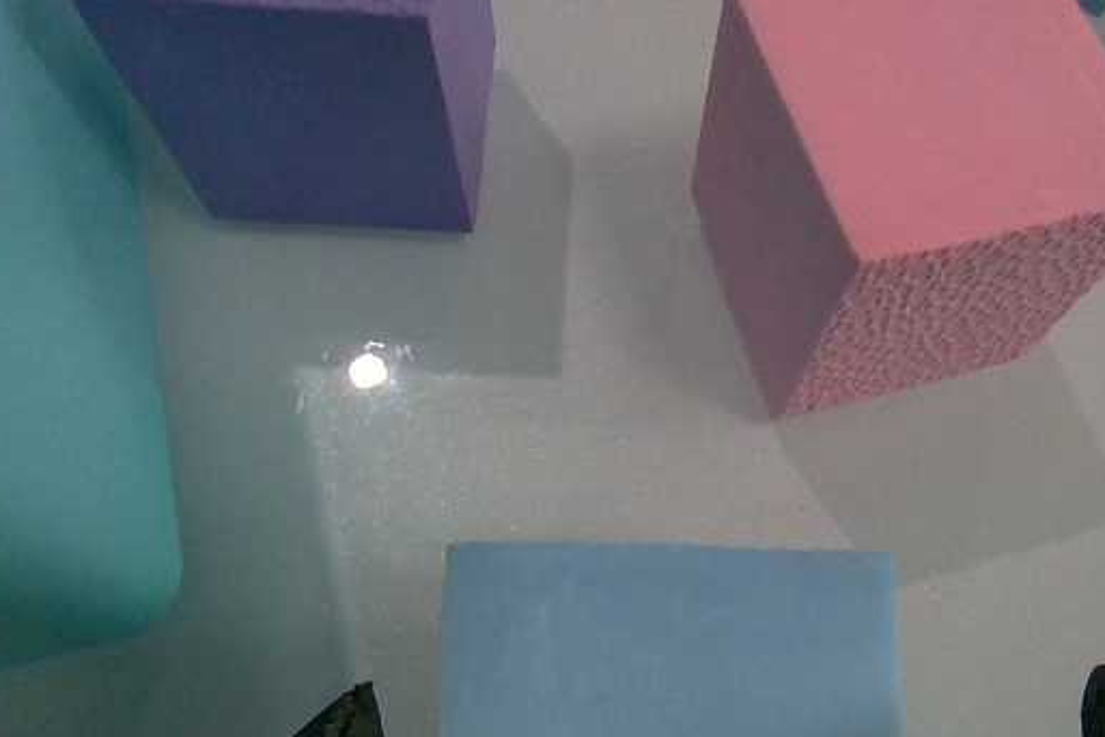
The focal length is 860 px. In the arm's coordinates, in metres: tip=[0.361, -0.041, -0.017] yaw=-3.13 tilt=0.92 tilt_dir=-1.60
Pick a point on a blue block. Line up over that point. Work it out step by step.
Blue block: at (670, 718)
Going straight down, the gripper lands at: (699, 684)
Gap right in the picture ≈ -0.004 m
Gap up in the picture ≈ -0.004 m
Picture right, in the arm's axes = (cos(yaw), sin(yaw)) = (cos(-3.13), sin(-3.13)) = (-1.000, -0.012)
Picture up, in the arm's axes = (-sin(yaw), cos(yaw)) = (0.012, -1.000)
Move = gap right × picture right + gap up × picture up = -0.004 × (-1.000, -0.012) + (-0.004) × (0.012, -1.000) = (0.004, 0.004) m
Goal = tip + move = (0.361, -0.041) + (0.004, 0.004) = (0.365, -0.037) m
Distance to move = √(0.004² + 0.004²) = 0.006 m
Lined up already (within 0.02 m)? 0.006 < 0.02, so yes
